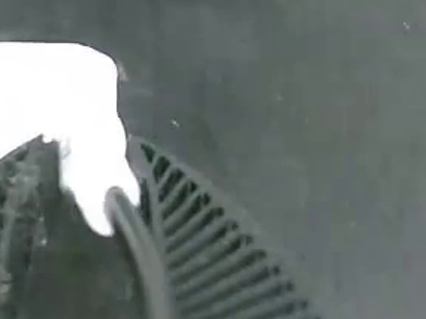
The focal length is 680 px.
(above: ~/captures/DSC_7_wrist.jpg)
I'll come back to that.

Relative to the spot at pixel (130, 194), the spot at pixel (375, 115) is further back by 11.0 cm.
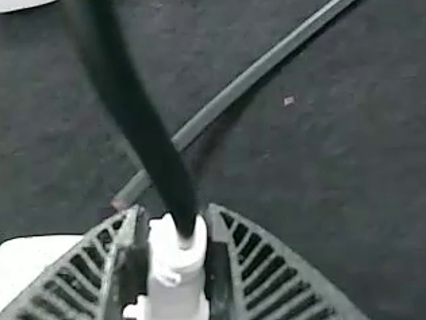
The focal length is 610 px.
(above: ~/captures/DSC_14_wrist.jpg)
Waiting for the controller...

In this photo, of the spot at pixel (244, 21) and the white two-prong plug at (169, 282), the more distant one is the spot at pixel (244, 21).
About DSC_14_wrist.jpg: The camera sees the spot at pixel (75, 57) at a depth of 20.4 cm.
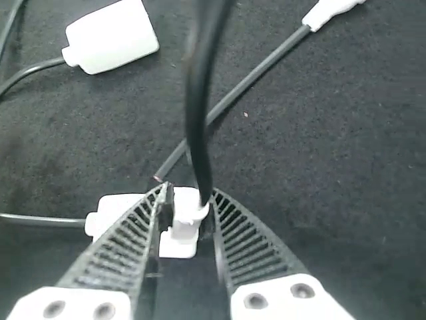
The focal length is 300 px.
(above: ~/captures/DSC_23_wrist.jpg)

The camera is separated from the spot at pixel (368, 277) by 14.1 cm.
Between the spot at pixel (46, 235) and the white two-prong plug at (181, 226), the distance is 9.1 cm.
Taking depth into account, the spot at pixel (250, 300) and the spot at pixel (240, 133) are 10.4 cm apart.
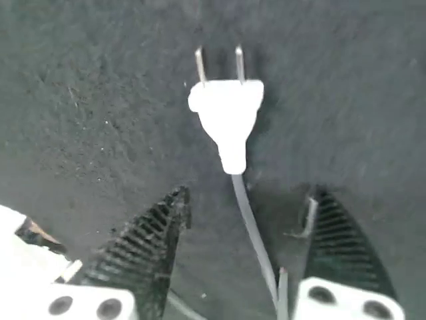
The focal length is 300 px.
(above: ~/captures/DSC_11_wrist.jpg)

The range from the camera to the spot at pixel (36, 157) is 16.6 cm.
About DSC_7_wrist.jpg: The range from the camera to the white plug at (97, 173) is 11.8 cm.
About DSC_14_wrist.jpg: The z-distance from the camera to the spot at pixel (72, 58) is 20.4 cm.
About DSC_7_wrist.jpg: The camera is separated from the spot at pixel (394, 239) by 23.4 cm.
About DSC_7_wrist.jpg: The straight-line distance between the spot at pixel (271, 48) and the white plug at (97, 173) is 9.0 cm.
